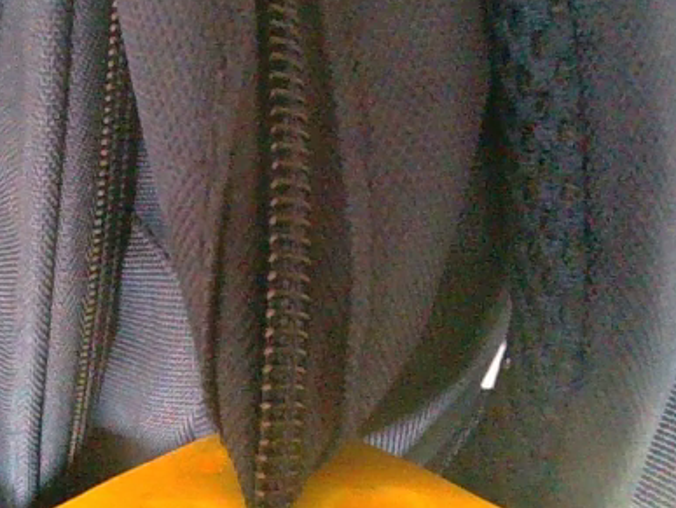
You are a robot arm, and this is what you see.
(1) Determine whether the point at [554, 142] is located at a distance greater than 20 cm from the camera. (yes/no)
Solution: no
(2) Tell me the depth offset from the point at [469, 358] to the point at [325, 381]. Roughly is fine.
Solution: -2 cm
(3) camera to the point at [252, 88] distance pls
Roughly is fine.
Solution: 7 cm
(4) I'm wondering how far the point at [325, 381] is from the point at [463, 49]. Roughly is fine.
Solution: 4 cm
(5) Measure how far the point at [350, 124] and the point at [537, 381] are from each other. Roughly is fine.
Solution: 4 cm
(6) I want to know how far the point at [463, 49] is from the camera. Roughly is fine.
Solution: 8 cm
